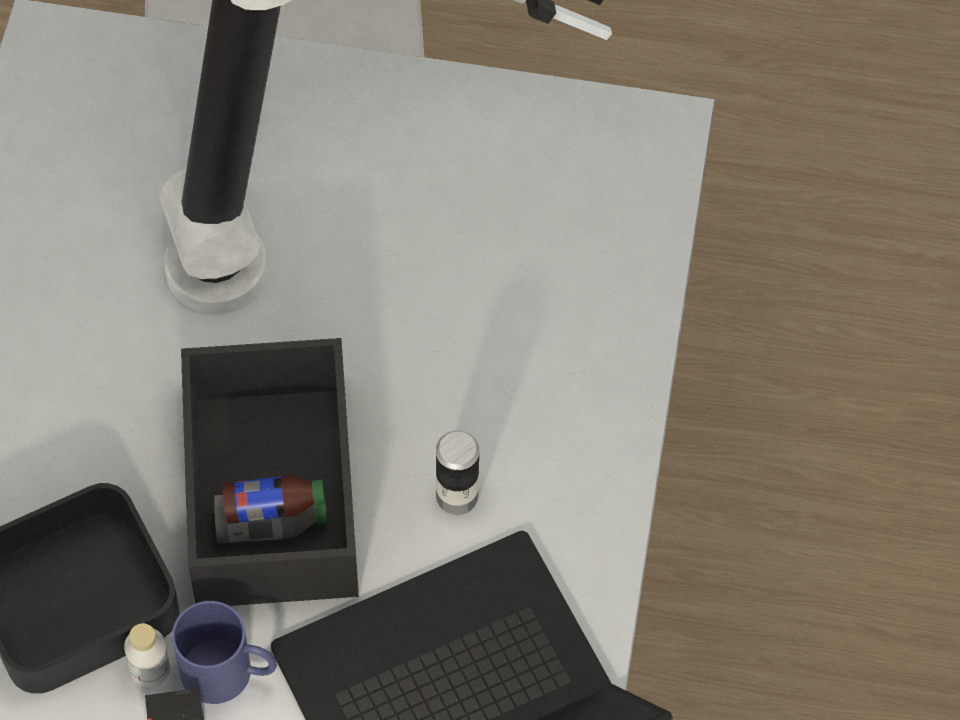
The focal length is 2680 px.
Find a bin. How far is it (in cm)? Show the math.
Location: (78, 587)
Endpoints: (35, 510), (107, 663)
Size in pixels = √((107 - 35)² + (663 - 510)²) = 169 px
True size ≈ 21.1 cm
Distance = focal length · true size / size in pixels = 2680 · 21.1 / 169 = 334.6 cm
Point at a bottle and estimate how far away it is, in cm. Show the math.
Location: (270, 498)
Endpoints: (224, 503), (324, 491)
Size in pixels = √((324 - 224)² + (503 - 491)²) = 101 px
True size ≈ 12.2 cm
Distance = focal length · true size / size in pixels = 2680 · 12.2 / 101 = 323.7 cm
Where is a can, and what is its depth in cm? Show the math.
Location: (457, 472)
Endpoints: (436, 472), (478, 472)
Size in pixels = 478 - 436 = 42 px
True size ≈ 5.1 cm
Distance = focal length · true size / size in pixels = 2680 · 5.1 / 42 = 325.4 cm
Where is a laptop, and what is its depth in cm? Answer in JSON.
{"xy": [457, 650], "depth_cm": 325.6}
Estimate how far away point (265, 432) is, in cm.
341.1
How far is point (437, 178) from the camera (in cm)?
360.7
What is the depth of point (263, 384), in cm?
341.2
